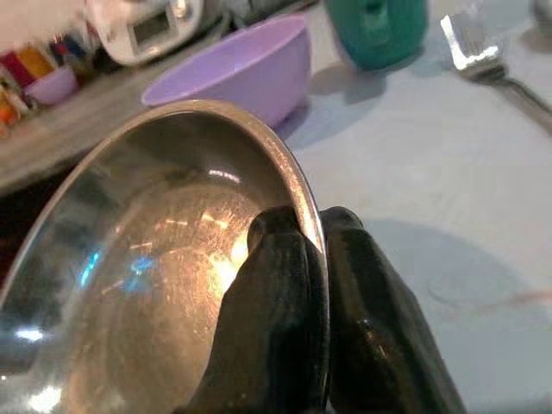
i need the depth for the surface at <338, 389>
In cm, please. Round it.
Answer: That's 6 centimetres.
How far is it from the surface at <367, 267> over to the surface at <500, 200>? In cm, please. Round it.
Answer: roughly 11 centimetres
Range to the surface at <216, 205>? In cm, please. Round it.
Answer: Maybe 15 centimetres.
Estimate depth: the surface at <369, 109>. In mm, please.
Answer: It's roughly 243 millimetres from the lens.
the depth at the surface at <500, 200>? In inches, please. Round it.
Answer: It's about 6 inches away.
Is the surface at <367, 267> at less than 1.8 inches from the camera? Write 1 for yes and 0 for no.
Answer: 0
